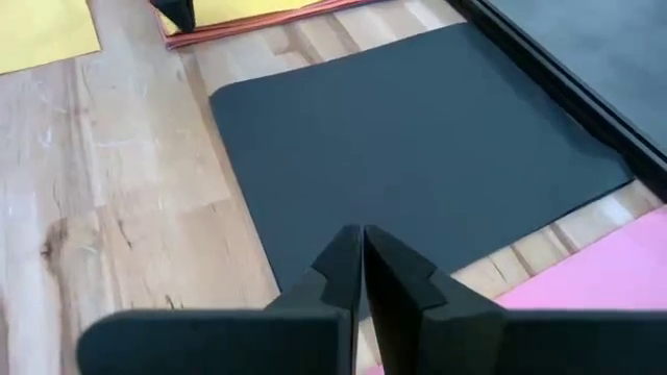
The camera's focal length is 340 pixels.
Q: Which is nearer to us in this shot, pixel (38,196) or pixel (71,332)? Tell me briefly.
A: It's pixel (71,332).
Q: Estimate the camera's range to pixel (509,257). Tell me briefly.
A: That's 0.242 m.
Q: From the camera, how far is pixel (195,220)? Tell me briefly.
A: 0.246 m or so.
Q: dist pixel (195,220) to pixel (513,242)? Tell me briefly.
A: About 0.234 m, straight-line.
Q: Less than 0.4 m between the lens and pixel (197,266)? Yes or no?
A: Yes.
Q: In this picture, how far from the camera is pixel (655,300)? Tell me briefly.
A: The depth is 0.231 m.
